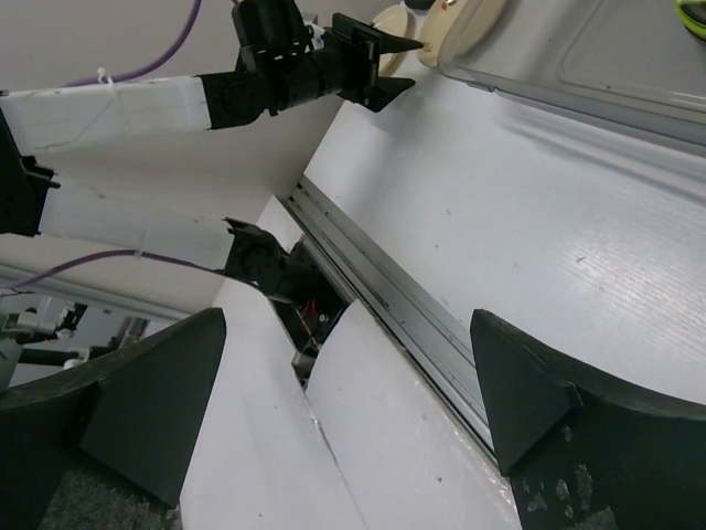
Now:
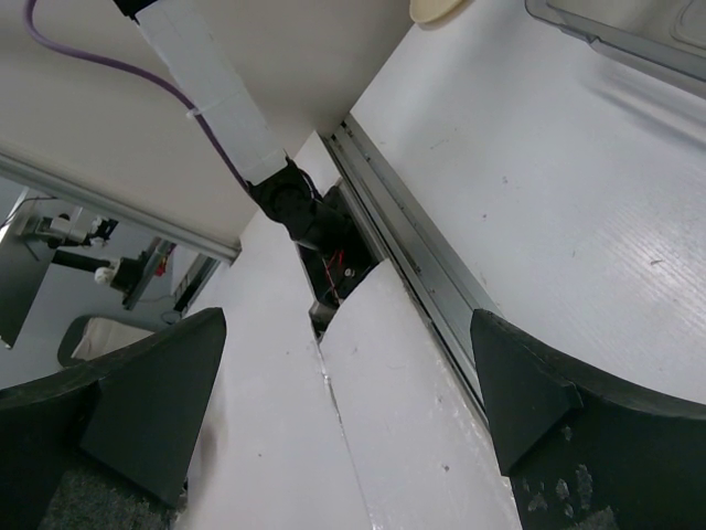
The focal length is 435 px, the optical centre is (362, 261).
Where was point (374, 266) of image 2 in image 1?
[345, 308]
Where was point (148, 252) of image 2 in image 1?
[118, 337]
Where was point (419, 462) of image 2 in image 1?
[415, 480]
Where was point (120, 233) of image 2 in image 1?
[88, 321]
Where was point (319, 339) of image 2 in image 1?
[304, 387]
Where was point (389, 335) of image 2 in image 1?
[369, 368]
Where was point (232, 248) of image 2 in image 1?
hidden
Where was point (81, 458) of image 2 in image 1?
on the gripper
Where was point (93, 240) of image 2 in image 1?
[59, 332]
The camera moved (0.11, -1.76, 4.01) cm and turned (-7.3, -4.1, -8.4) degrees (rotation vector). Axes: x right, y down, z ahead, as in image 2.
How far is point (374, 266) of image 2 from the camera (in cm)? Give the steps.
Same point in image 1: (345, 308)
Lens distortion: small
With the camera's turn undone = (345, 308) rotated by (7.3, 4.1, 8.4) degrees = (373, 252)
Disparity in y = 252 - 266 = -14 px
Pixels from centre = 252 - 261 = -9 px
Depth = (focal length * move down - pixels from centre * move ahead) / disparity = (435 * (-1.76) - (-9) * 4.01) / (-14) = (-765.6 - (-36.09)) / (-14) = -729.51 / (-14) = 52.1 cm
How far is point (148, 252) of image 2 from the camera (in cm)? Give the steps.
Same point in image 1: (118, 337)
Lens distortion: small
With the camera's turn undone = (118, 337) rotated by (7.3, 4.1, 8.4) degrees = (155, 247)
Disparity in x = 155 - 148 = 7 px, too small to triangulate
Estimated depth: about 141.2 cm
